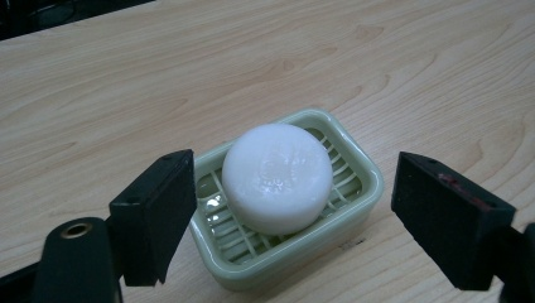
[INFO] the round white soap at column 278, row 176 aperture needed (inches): 2.4
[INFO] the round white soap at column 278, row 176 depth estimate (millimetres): 152
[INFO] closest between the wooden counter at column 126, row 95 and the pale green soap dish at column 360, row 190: pale green soap dish
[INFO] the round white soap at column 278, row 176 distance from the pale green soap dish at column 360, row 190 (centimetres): 6.6
